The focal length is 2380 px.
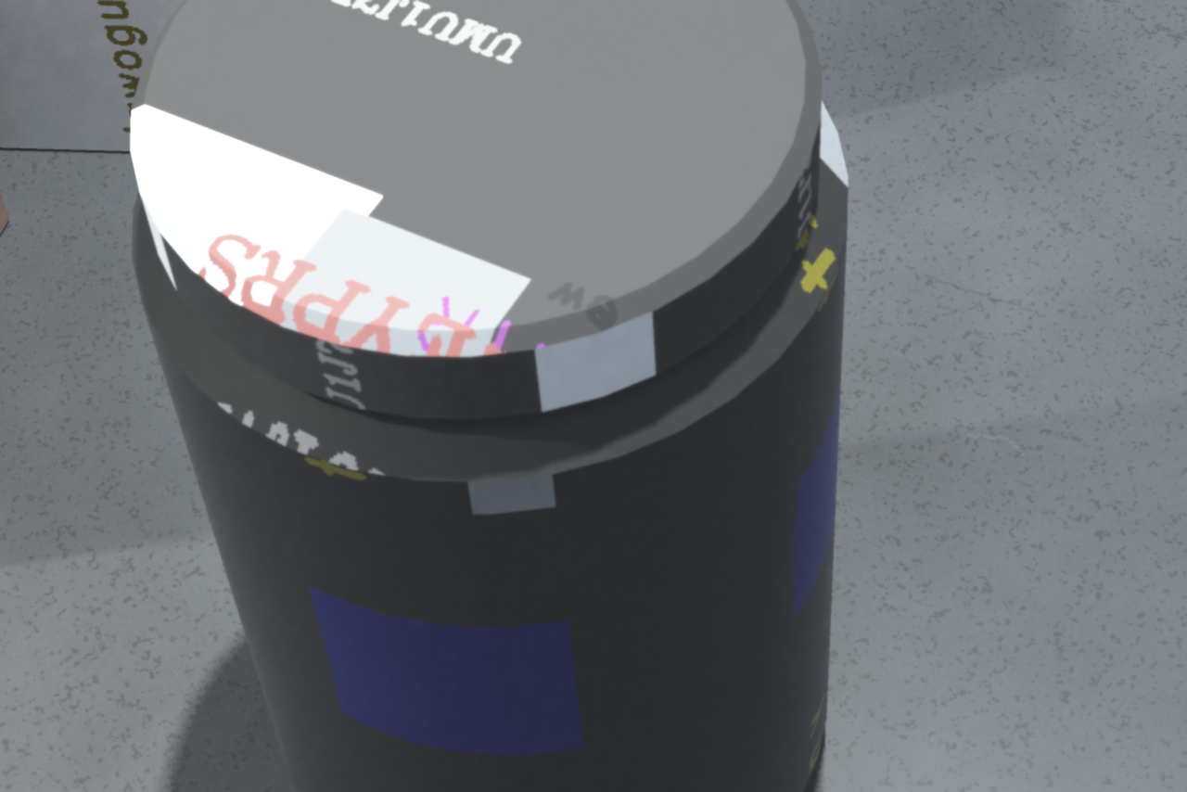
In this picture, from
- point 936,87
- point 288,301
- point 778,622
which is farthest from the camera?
point 936,87

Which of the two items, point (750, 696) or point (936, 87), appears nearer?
point (750, 696)

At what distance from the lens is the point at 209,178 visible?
0.897 ft

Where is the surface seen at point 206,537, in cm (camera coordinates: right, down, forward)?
(-6.8, 2.5, 41.9)

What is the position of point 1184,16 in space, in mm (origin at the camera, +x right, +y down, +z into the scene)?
(121, -78, 487)

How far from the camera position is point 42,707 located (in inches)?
15.69

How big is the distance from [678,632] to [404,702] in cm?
3.8

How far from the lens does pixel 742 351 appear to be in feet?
0.904

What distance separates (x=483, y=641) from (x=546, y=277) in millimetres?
56

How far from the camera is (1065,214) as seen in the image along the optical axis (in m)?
0.455

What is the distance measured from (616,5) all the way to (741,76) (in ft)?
0.065

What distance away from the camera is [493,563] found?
0.282 metres

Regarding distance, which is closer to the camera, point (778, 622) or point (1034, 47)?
point (778, 622)

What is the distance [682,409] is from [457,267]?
31mm

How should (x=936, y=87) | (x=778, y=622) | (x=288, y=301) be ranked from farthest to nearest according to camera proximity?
(x=936, y=87)
(x=778, y=622)
(x=288, y=301)

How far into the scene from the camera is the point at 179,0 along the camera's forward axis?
44.5cm

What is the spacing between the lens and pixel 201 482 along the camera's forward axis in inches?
12.24

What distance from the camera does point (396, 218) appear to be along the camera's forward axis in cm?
26.8

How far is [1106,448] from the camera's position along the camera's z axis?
16.53 inches

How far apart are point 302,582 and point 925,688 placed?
5.21 inches

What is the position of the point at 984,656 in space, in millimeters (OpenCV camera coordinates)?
(65, 43, 395)

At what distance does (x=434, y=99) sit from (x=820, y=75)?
46mm
